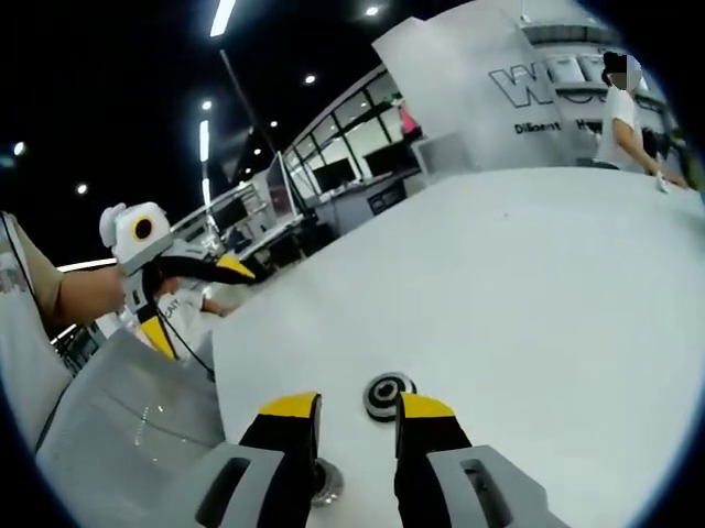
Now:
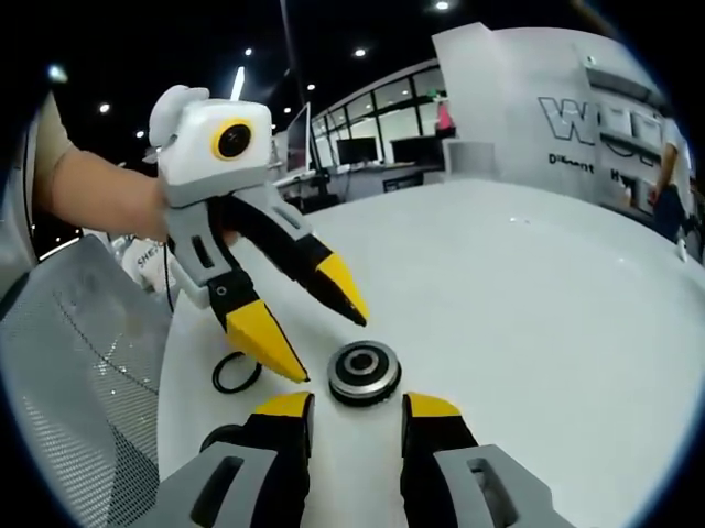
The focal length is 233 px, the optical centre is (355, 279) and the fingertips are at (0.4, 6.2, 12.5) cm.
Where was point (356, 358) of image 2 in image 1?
[382, 388]
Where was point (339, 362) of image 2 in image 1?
[370, 393]
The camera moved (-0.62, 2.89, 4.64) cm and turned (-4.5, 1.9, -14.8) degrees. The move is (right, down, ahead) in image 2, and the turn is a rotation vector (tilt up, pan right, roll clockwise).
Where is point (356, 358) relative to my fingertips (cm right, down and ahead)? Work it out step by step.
In image 1: (382, 388)
Lens distortion: too large to triangulate
Depth ≈ 13.2 cm
Right of the camera = (x - centre x) × depth / focal length = (356 - 355) × 13.2 / 233 = 0.1 cm
Down from the camera = (y - centre y) × depth / focal length = (358 - 279) × 13.2 / 233 = 4.5 cm
Offset = (right, down, depth) - fingertips = (0.1, 4.5, 13.2) - (0.4, 6.2, 12.5) = (-0.3, -1.7, 0.7) cm
Would the fingertips close on that exact spot? maybe
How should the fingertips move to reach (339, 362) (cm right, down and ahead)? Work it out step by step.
In image 1: (370, 393)
Lens distortion: small
Corrected for the turn = (370, 393) rotated by (4.5, -1.9, 14.8) degrees = (336, 370)
Parallax in y = 370 - 362 = 8 px, too small to triangulate
Depth ≈ 13.3 cm
Right of the camera ≈ -0.9 cm
Down from the camera ≈ 4.9 cm
Offset = (right, down, depth) - fingertips = (-0.9, 4.9, 13.3) - (0.4, 6.2, 12.5) = (-1.3, -1.3, 0.8) cm
Would the fingertips close on that exact spot? maybe
